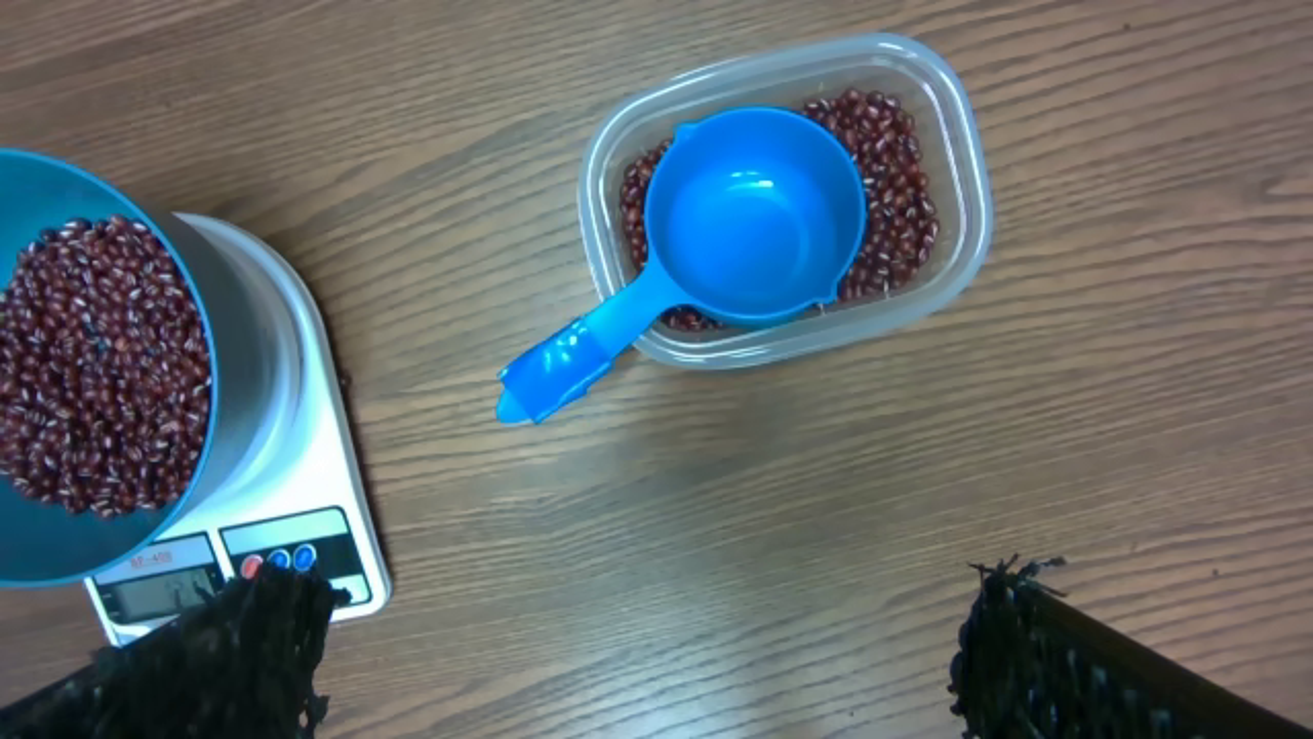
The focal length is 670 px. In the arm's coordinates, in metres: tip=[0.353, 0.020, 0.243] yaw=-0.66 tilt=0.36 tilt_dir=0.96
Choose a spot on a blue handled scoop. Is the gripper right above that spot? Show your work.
Blue handled scoop: at (749, 216)
Where the gripper would land: (661, 399)
Gap right in the image: about 0.040 m
Gap up in the image: about 0.089 m
Image right, in the arm's axes = (cos(yaw), sin(yaw)) = (cos(-0.66), sin(-0.66)) = (0.790, -0.613)
Image up, in the arm's axes = (-sin(yaw), cos(yaw)) = (0.613, 0.790)
Move = gap right * image right + gap up * image up = 0.040 * (0.790, -0.613) + 0.089 * (0.613, 0.790) = (0.086, 0.046) m
Goal = tip + move = (0.353, 0.020) + (0.086, 0.046) = (0.439, 0.066) m
Length of the move = sqrt(0.086^2 + 0.046^2) = 0.098 m
Lined up (within 0.02 m)? 0.098 >= 0.02, so no
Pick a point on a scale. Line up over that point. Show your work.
Scale: at (308, 444)
Where the gripper would land: (661, 399)
Gap right in the image: about -0.175 m
Gap up in the image: about -0.022 m
Image right, in the arm's axes = (cos(yaw), sin(yaw)) = (cos(-0.66), sin(-0.66)) = (0.790, -0.613)
Image up, in the arm's axes = (-sin(yaw), cos(yaw)) = (0.613, 0.790)
Move = gap right * image right + gap up * image up = -0.175 * (0.790, -0.613) + (-0.022) * (0.613, 0.790) = (-0.152, 0.090) m
Goal = tip + move = (0.353, 0.020) + (-0.152, 0.090) = (0.201, 0.110) m
Length of the move = sqrt((-0.152)^2 + 0.090^2) = 0.177 m
Lined up before the move (within 0.02 m)? 0.177 >= 0.02, so no
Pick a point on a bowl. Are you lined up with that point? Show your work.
Bowl: at (31, 553)
Where the gripper would land: (661, 399)
Gap right in the image: about -0.256 m
Gap up in the image: about -0.057 m
Image right, in the arm's axes = (cos(yaw), sin(yaw)) = (cos(-0.66), sin(-0.66)) = (0.790, -0.613)
Image up, in the arm's axes = (-sin(yaw), cos(yaw)) = (0.613, 0.790)
Move = gap right * image right + gap up * image up = -0.256 * (0.790, -0.613) + (-0.057) * (0.613, 0.790) = (-0.237, 0.112) m
Goal = tip + move = (0.353, 0.020) + (-0.237, 0.112) = (0.116, 0.132) m
Length of the move = sqrt((-0.237)^2 + 0.112^2) = 0.262 m
Lined up (within 0.02 m)? 0.262 >= 0.02, so no
